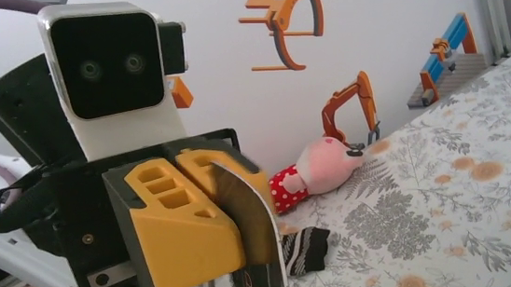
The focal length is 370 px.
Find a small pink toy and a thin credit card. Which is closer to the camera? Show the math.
Small pink toy: pixel (325, 164), depth: about 60.1 cm
Thin credit card: pixel (261, 284), depth: about 11.6 cm
Comparison: 11.6 < 60.1
Answer: thin credit card
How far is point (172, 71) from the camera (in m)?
0.173
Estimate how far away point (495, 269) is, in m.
0.379
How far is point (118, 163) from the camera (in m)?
0.165
